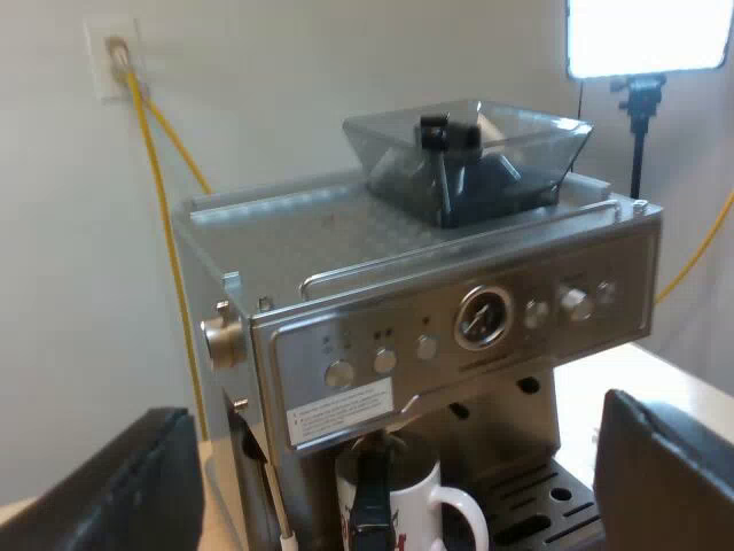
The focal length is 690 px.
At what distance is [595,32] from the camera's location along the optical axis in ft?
4.095

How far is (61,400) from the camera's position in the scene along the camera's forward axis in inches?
47.00

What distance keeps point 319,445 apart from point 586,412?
0.497 metres

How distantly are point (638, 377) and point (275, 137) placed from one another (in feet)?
2.283

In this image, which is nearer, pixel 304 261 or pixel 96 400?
pixel 304 261

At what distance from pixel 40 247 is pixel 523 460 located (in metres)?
0.823

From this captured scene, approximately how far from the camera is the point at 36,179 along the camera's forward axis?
105.6 cm

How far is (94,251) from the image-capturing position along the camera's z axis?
1.133 meters

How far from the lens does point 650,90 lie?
1.293 m

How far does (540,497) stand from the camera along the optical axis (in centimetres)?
62.2

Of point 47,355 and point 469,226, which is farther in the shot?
point 47,355

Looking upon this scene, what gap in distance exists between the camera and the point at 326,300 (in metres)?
0.396

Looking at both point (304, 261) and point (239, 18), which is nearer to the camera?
point (304, 261)

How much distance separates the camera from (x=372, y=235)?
494mm

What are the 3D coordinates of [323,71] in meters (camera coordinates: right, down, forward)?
(-0.088, -0.373, 1.175)

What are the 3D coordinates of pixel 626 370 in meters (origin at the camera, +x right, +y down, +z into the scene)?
(0.327, 0.101, 0.914)

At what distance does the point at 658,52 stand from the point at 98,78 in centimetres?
93.4

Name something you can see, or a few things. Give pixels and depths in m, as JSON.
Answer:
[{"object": "white mug", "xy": [423, 491], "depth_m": 0.510}, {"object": "espresso machine", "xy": [379, 334], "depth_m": 0.419}]
